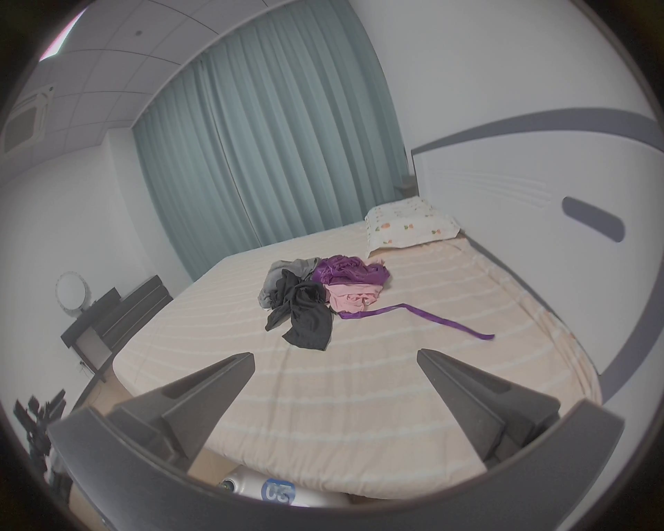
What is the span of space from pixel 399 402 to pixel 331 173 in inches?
66.45

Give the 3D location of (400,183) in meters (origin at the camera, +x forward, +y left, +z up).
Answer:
(1.511, -0.639, 0.768)

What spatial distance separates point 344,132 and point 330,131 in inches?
4.81

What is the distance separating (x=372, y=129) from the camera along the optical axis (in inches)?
51.71

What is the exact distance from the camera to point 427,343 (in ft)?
1.174

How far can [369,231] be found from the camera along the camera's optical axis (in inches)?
42.10

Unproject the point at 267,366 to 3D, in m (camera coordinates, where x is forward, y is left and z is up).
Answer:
(0.430, 0.171, -0.272)

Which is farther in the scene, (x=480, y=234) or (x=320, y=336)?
(x=480, y=234)

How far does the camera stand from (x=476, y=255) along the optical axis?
0.545 m

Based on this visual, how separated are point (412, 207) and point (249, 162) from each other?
158.4 centimetres

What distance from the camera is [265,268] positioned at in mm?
1090

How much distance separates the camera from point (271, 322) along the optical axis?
0.577 metres

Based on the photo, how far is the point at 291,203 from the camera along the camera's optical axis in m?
1.723

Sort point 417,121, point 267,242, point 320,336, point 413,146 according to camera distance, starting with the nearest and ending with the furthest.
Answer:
point 320,336
point 417,121
point 413,146
point 267,242

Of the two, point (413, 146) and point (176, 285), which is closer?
point (413, 146)

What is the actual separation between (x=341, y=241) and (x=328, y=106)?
124.6 cm

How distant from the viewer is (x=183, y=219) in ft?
6.527

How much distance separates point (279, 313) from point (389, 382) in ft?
1.341

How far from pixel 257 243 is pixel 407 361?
79.10 inches

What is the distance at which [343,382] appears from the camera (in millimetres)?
341

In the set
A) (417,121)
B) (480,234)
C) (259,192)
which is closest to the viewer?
(480,234)

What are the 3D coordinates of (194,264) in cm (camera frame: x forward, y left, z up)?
(236.9, 213.2, 1.6)

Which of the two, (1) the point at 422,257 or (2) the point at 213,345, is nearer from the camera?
(2) the point at 213,345
